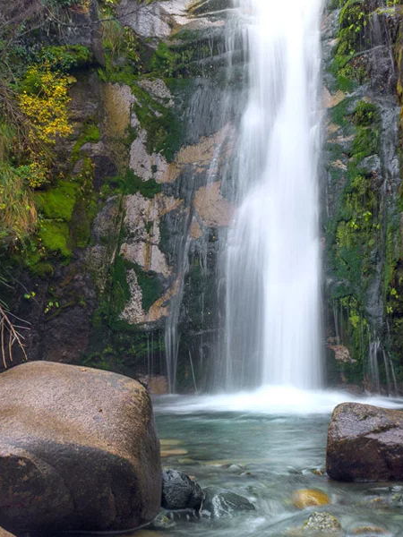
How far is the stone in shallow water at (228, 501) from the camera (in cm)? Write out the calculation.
Endpoints: (203, 501), (255, 510)
Physical size ≈ 33.7 cm
Apparent size = √((255 − 203)² + (510 − 501)²) = 53 px
Focal length ≈ 700 px
Distance from the camera = focal length × physical size / apparent size = 700 × 33.7 / 53 = 445.1 cm
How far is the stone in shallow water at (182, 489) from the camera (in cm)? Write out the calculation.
Endpoints: (161, 493), (204, 493)
Physical size ≈ 26.8 cm
Apparent size = 204 − 161 = 43 px
Distance from the camera = focal length × physical size / apparent size = 700 × 26.8 / 43 = 436.3 cm
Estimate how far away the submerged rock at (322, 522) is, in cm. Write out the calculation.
Endpoints: (302, 525), (342, 527)
Physical size ≈ 23.2 cm
Apparent size = √((342 − 302)² + (527 − 525)²) = 40 px
Distance from the camera = focal length × physical size / apparent size = 700 × 23.2 / 40 = 406.0 cm
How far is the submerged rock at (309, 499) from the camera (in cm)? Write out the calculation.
Endpoints: (292, 501), (329, 496)
Physical size ≈ 24.3 cm
Apparent size = √((329 − 292)² + (501 − 496)²) = 37 px
Distance from the camera = focal length × physical size / apparent size = 700 × 24.3 / 37 = 459.7 cm
